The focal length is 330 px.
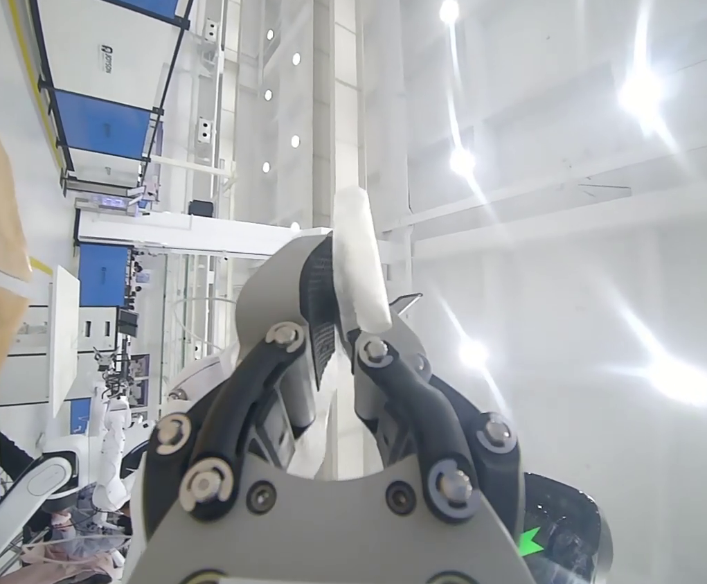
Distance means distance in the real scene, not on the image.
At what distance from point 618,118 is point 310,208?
672.6 cm

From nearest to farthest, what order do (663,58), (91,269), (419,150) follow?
(663,58) < (91,269) < (419,150)

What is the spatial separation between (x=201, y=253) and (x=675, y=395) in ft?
29.072

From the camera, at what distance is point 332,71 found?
842.6 centimetres

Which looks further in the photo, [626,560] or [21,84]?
[626,560]

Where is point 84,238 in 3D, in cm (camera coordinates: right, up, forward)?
(-533.3, 103.2, 601.5)

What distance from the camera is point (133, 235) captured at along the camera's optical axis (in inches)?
250.62

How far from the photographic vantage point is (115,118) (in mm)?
3375

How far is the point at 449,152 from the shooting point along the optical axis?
783.1 cm

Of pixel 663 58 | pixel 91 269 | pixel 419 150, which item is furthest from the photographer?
pixel 419 150

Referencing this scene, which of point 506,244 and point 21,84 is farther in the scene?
point 506,244

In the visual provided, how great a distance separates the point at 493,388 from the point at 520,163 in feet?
15.178

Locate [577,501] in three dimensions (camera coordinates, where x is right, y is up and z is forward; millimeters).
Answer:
(346, -325, 528)

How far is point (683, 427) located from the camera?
4704mm

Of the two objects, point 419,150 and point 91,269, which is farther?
point 419,150

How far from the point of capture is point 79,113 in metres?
3.233

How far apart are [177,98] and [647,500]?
12641 mm

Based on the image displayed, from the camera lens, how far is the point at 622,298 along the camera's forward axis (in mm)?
5294

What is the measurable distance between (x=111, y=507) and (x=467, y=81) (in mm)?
9005

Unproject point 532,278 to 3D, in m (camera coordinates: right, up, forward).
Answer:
(3.377, 0.253, 6.417)

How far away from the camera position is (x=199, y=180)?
862.3cm

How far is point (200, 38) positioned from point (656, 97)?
1003.8 cm

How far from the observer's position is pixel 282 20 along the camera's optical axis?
8769mm
